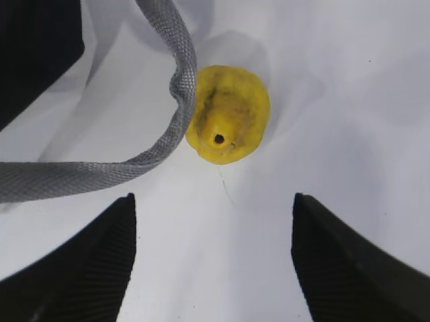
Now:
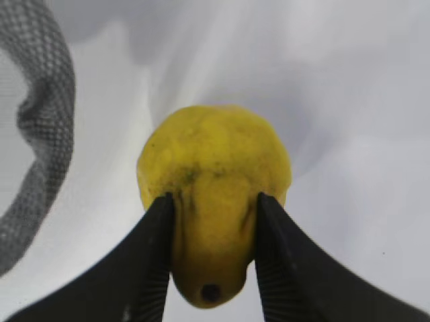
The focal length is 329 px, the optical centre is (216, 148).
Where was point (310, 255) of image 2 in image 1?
on the gripper
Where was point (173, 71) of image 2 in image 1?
hidden
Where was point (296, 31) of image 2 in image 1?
[306, 51]
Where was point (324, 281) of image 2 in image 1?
on the gripper
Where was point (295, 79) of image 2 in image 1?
[305, 82]
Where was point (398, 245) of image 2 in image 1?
[395, 215]
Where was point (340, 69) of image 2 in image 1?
[339, 76]
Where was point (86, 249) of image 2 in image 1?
[163, 187]
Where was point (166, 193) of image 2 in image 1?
moved
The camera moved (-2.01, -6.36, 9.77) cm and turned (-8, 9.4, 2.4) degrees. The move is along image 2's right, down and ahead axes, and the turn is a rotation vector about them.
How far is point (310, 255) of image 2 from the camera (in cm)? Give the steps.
Same point in image 1: it moves with the camera, so can't triangulate
Depth ~ 8.0 cm
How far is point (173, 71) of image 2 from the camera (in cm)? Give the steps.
Same point in image 1: hidden, so can't triangulate
Depth ~ 18.9 cm
